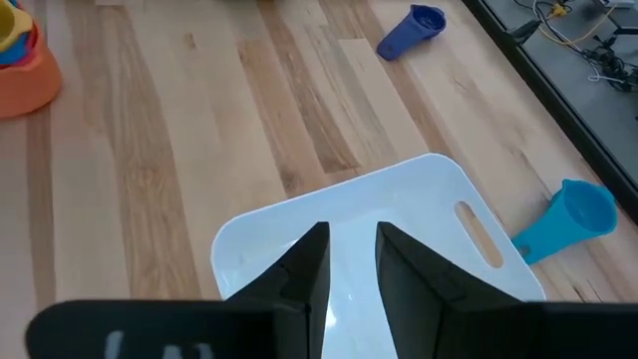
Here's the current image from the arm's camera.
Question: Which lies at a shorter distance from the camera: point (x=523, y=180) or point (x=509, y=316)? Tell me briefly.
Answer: Should be point (x=509, y=316).

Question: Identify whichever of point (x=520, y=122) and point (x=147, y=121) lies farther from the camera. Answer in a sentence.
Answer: My answer is point (x=520, y=122).

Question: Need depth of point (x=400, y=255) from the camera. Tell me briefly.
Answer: Estimated at 8.0 cm.

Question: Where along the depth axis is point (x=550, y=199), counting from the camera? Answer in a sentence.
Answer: The depth is 37.3 cm.

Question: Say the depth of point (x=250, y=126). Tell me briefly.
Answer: Roughly 32.3 cm from the viewpoint.

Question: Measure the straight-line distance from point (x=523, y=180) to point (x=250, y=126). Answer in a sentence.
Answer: That's roughly 31.9 cm.

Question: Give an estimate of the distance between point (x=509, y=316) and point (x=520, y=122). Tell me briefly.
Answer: Close to 46.8 cm.

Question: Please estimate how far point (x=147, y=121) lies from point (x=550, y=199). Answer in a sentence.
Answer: My estimate is 44.2 cm.

